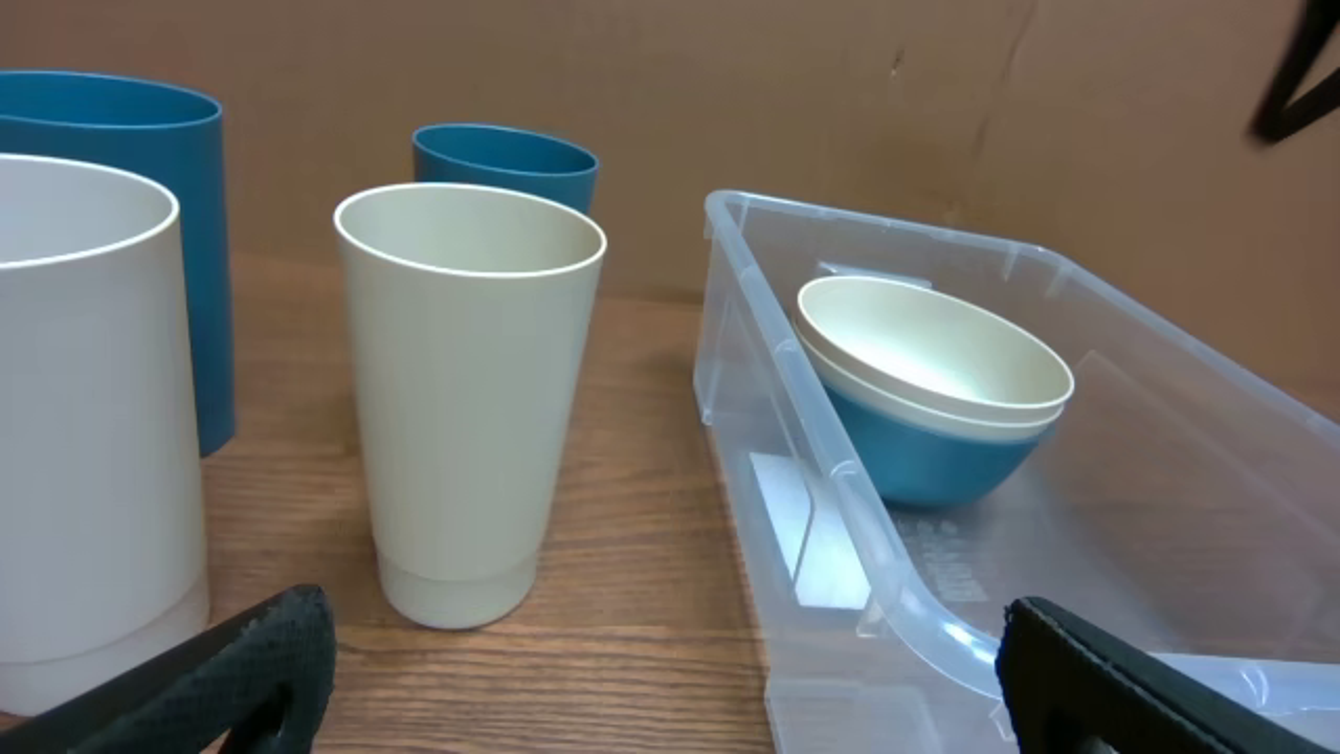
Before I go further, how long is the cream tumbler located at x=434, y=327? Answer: 0.176m.
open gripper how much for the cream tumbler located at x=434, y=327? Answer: 0.074m.
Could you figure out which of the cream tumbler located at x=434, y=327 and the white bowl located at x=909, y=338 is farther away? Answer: The white bowl.
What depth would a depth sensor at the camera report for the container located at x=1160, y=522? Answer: 0.382m.
